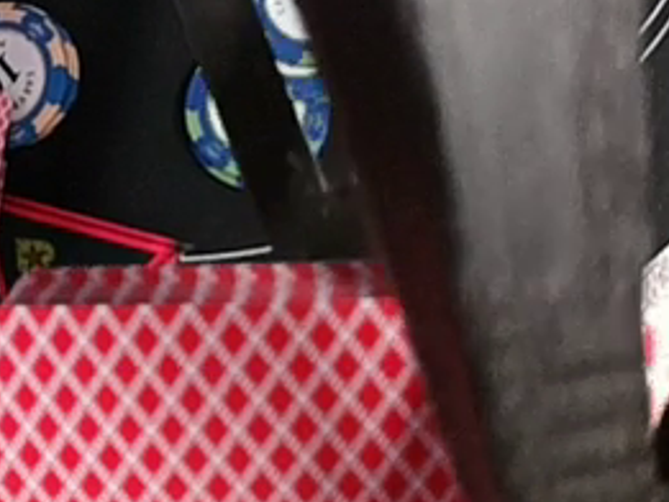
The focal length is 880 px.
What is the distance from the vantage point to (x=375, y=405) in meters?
0.08

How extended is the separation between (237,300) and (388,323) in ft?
0.04

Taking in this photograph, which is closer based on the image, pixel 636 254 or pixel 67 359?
pixel 636 254

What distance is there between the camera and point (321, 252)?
125 millimetres

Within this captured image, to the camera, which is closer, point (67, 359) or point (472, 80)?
point (472, 80)

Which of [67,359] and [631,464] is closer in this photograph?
[631,464]

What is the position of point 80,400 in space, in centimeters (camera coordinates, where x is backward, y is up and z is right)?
(-7.6, -1.4, -2.3)

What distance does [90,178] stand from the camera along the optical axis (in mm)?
244

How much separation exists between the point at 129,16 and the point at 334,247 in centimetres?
14.9

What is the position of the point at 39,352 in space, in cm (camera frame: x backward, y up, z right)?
(-7.6, -0.9, -2.6)

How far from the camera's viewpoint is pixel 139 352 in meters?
0.08

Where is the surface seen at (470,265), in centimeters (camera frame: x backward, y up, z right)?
(-3.7, -0.1, 0.6)

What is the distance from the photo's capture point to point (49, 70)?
22.7 cm

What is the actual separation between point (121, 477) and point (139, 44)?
189 mm

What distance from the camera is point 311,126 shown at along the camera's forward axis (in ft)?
0.79

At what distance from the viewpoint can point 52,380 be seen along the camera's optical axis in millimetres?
76

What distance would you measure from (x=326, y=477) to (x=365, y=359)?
0.01 metres

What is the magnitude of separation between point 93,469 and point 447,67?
0.192ft

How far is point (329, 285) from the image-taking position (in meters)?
0.08

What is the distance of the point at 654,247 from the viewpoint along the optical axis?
9.73 inches
